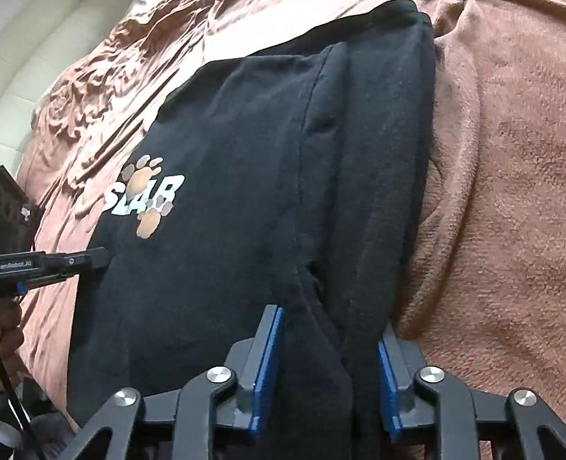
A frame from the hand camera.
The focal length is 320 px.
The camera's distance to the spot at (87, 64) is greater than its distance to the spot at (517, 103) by 67.0 centimeters.
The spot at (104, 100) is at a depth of 72.0 centimeters.
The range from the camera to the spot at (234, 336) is 15.3 centimeters.
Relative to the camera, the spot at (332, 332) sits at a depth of 12.9 centimeters.
